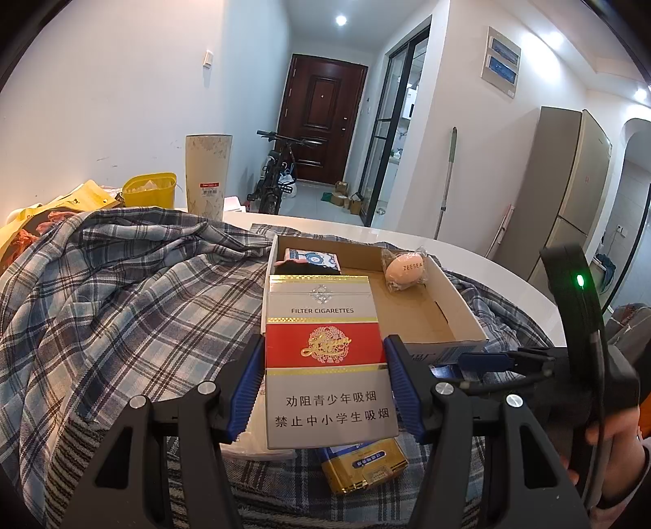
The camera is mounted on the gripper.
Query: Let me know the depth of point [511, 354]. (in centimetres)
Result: 17.4 cm
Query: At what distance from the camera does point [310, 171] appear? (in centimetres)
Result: 391.4 cm
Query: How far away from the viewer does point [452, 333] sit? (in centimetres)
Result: 29.0 cm
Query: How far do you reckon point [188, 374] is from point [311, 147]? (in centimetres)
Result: 407.7 cm
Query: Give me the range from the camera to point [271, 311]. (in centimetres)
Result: 11.5 cm
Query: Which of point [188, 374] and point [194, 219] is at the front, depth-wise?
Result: point [188, 374]
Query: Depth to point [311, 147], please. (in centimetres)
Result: 365.1 cm
